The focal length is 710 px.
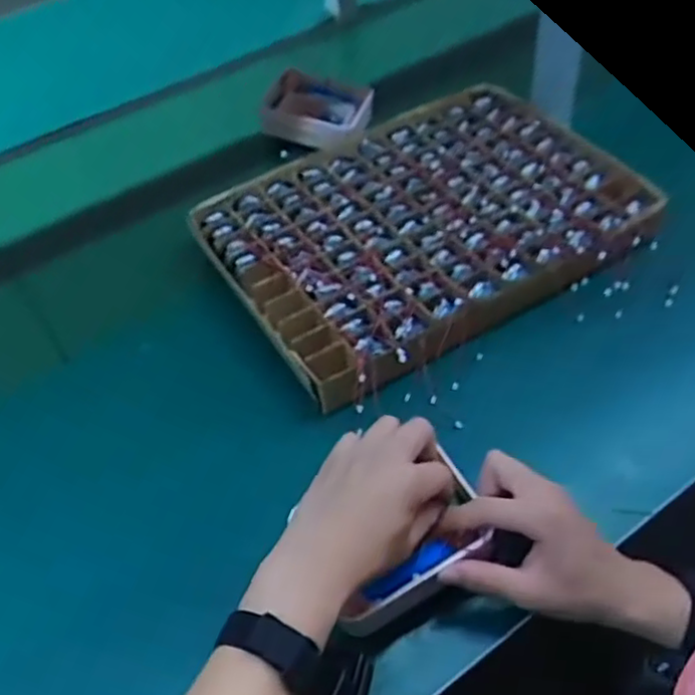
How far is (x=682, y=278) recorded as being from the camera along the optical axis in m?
0.705

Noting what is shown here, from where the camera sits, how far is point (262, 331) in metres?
0.672

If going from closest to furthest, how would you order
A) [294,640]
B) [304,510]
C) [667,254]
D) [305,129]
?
[294,640] < [304,510] < [667,254] < [305,129]

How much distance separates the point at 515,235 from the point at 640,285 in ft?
0.429

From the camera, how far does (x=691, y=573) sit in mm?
507

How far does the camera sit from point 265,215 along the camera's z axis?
0.759 metres

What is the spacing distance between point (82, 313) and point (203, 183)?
0.308 metres

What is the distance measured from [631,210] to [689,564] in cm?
39.0

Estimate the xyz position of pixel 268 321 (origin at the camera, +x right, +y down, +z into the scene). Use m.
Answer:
(-0.074, -0.024, 0.666)

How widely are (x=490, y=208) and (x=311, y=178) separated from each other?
0.659 ft

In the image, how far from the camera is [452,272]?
2.289 feet

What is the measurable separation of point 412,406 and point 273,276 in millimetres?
185

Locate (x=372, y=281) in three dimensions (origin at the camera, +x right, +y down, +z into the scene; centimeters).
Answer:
(2.4, -6.4, 69.0)

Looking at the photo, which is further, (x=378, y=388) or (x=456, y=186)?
(x=456, y=186)

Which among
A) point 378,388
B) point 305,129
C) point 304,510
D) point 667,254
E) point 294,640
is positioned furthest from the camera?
point 305,129

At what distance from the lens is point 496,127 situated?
2.966ft

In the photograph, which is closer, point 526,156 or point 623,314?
point 623,314

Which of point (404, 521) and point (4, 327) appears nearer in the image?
point (404, 521)

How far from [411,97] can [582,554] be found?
0.825m

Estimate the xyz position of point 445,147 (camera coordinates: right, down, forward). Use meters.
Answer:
(0.114, -0.233, 0.830)

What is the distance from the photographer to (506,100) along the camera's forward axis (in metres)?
0.930

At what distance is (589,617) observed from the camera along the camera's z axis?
47.7cm

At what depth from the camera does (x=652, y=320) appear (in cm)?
70.7
